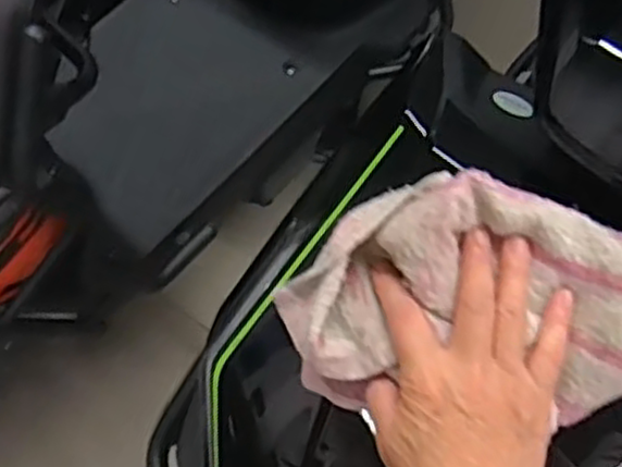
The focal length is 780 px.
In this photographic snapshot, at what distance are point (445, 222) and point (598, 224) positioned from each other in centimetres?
8.5

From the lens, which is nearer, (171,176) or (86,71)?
(86,71)

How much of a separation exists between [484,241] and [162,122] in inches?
38.36

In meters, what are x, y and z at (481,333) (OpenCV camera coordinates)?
(0.091, 0.054, 0.417)

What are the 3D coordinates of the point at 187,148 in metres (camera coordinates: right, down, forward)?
(-0.203, -0.140, 1.289)

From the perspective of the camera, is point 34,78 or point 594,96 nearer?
point 594,96

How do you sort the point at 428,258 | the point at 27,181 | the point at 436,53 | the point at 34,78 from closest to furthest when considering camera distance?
the point at 428,258 < the point at 436,53 < the point at 34,78 < the point at 27,181

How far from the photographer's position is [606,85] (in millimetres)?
569

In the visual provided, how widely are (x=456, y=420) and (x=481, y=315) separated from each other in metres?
0.059

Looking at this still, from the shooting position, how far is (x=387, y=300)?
0.440 metres

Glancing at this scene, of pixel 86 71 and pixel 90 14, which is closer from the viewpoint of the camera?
pixel 86 71

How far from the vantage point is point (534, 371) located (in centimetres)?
41.4

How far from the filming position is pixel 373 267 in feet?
1.521

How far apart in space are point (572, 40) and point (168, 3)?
1006 mm

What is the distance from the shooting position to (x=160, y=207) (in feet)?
4.006

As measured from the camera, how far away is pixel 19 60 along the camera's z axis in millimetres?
675

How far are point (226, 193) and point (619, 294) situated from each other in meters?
0.833

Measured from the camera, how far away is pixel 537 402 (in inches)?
15.99

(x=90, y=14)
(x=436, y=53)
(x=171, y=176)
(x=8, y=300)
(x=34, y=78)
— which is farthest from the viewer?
(x=90, y=14)

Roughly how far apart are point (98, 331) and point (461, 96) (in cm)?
97.6

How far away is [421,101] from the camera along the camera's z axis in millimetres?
501

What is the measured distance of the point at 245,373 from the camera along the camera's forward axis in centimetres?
73.1

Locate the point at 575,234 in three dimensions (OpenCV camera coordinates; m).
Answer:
(0.142, 0.001, 0.417)
